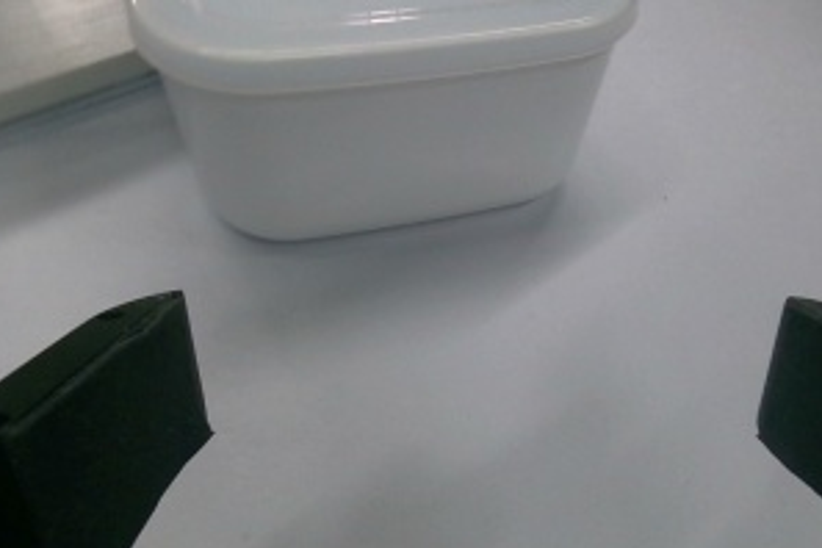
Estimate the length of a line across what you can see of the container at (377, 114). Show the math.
Physical size ≈ 10.7 cm
Edge pixels: (178, 120), (585, 120)
Apparent size = 585 - 178 = 407 px
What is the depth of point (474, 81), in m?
0.14
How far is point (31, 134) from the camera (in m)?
0.20
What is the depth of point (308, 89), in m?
0.13
